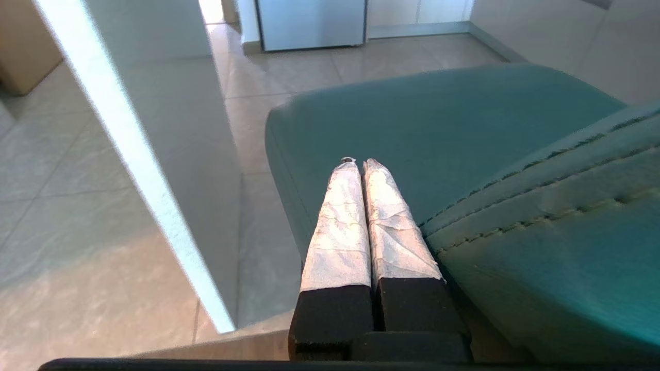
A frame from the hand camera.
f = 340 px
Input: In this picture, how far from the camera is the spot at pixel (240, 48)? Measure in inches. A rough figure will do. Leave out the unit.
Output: 82
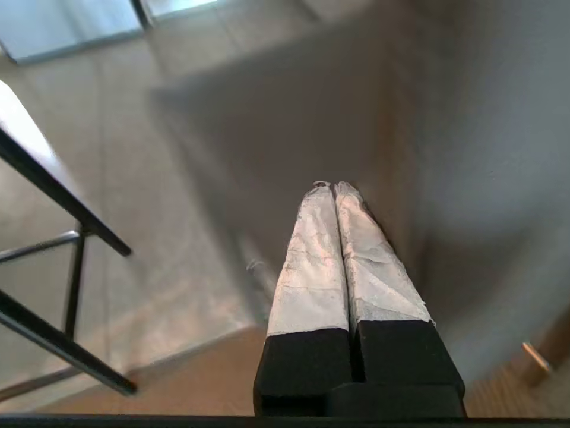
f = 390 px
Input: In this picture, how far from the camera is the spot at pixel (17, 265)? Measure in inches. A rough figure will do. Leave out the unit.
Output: 43
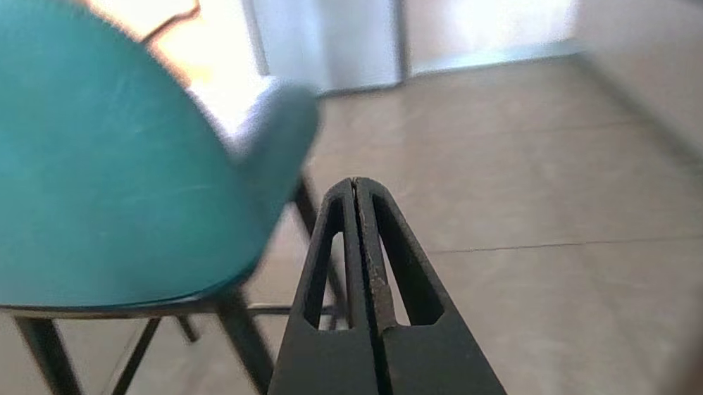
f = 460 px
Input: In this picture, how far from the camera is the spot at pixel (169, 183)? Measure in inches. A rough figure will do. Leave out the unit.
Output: 12
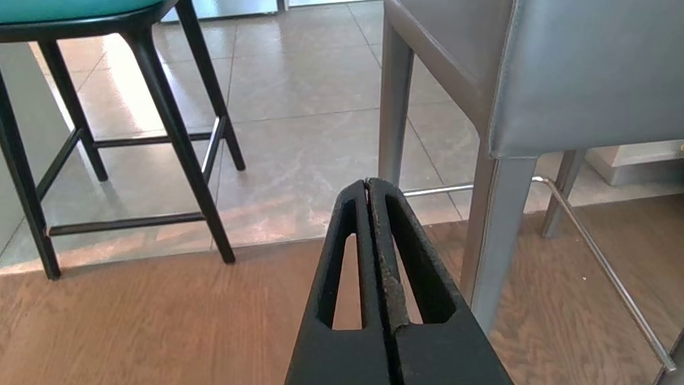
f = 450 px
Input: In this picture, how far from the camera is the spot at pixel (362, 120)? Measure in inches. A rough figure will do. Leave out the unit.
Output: 59
